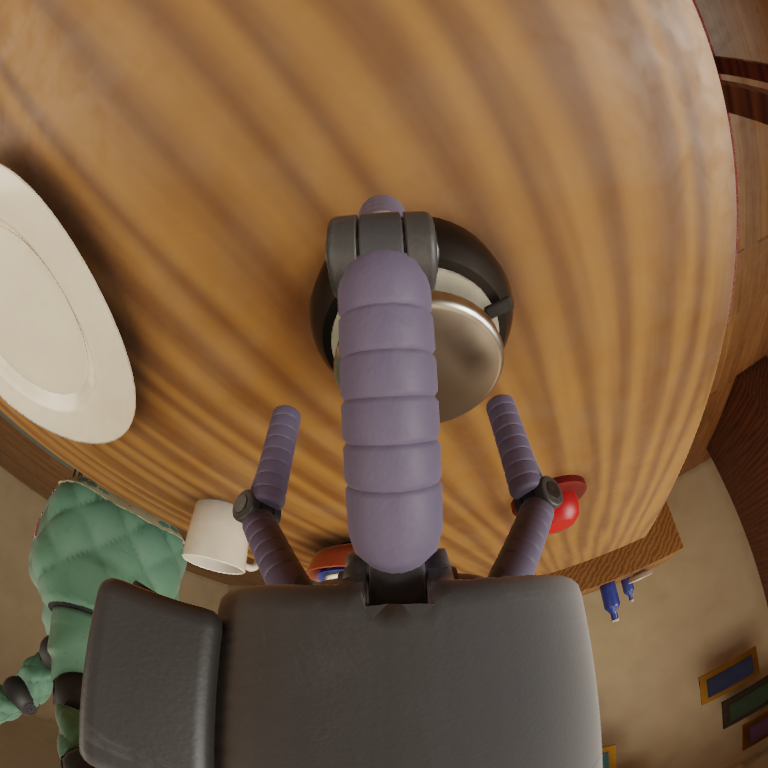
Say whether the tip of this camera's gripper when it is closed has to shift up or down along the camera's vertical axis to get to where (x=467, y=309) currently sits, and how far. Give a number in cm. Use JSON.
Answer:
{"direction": "up", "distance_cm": 2.1}

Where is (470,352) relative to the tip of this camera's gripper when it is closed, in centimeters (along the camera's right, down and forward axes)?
(3.7, -0.5, 1.6)

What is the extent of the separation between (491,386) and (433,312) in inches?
2.21

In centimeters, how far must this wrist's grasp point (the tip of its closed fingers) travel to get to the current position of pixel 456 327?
3.2

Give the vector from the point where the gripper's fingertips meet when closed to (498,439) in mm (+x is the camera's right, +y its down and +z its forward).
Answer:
(46, 33, 2)

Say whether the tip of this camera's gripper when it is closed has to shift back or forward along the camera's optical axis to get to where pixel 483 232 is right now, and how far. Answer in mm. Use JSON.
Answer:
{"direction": "forward", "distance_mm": 33}

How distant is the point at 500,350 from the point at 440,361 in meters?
0.029

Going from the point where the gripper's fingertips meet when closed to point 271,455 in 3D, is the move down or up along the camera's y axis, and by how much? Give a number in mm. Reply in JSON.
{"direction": "down", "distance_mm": 39}

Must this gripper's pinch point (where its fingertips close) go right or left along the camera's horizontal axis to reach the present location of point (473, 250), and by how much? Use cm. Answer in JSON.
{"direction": "right", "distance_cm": 4.1}

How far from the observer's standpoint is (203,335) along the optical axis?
0.683 feet

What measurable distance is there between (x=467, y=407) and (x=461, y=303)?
0.064 meters

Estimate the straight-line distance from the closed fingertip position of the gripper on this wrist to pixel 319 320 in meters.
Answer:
0.056

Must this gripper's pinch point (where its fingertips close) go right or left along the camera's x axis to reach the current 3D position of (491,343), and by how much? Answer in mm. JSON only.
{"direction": "right", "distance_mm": 46}

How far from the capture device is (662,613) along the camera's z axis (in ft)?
5.551

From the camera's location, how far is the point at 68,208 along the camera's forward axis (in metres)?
0.125

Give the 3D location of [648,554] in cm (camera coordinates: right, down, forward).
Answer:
(150.1, 96.7, 129.6)

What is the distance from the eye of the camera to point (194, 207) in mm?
146

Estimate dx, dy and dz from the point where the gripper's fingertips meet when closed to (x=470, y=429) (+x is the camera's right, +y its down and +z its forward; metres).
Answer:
(0.075, 0.051, 0.158)

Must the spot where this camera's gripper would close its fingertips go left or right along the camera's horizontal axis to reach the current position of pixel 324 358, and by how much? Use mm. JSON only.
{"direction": "left", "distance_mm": 36}

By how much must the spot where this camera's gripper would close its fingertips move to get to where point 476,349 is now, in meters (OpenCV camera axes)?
(0.039, -0.006, 0.015)
